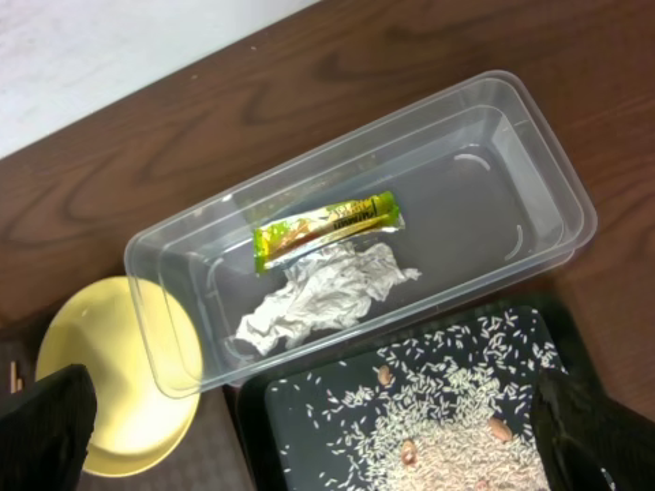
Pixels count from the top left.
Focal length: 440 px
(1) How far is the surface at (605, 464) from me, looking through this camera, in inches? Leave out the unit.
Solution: 2.9
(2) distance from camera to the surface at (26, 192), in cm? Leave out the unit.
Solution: 51.2
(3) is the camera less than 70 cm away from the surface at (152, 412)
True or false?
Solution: True
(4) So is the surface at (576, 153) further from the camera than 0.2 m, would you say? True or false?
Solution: True
